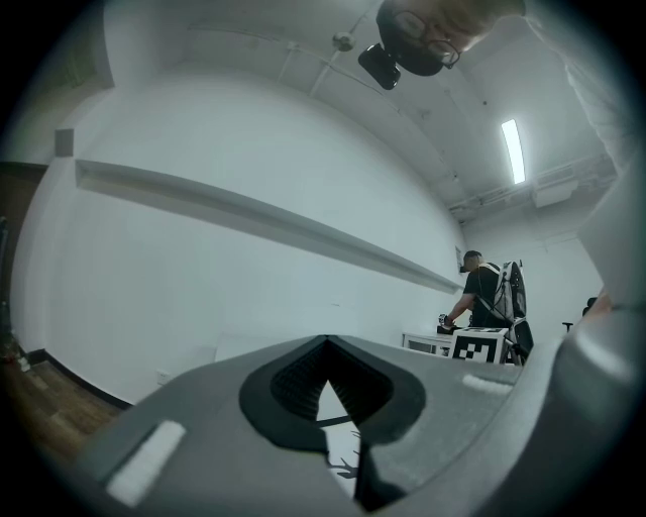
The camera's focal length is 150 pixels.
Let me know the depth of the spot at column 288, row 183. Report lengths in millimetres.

888 mm

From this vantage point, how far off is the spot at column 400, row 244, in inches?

53.9 in

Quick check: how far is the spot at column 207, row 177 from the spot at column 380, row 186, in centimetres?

143.2 cm

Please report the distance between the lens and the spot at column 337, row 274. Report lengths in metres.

1.102 m

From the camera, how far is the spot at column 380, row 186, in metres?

1.394 m

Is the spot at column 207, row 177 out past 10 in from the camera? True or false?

true

